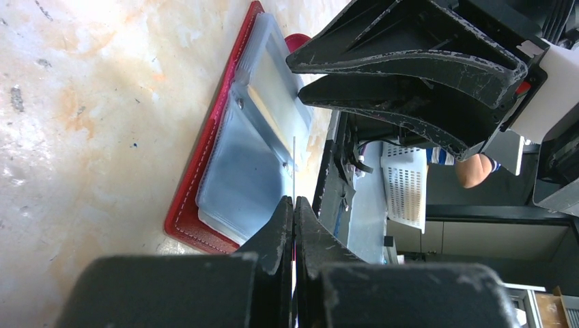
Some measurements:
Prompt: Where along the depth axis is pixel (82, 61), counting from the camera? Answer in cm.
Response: 9.2 centimeters

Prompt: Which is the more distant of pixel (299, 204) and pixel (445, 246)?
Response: Pixel (445, 246)

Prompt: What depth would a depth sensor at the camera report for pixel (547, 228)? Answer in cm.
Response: 403.6 centimeters

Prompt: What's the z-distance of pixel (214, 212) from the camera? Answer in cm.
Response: 13.6 centimeters

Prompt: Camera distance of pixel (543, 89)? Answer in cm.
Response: 14.6 centimeters

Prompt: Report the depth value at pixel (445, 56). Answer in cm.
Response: 13.9 centimeters

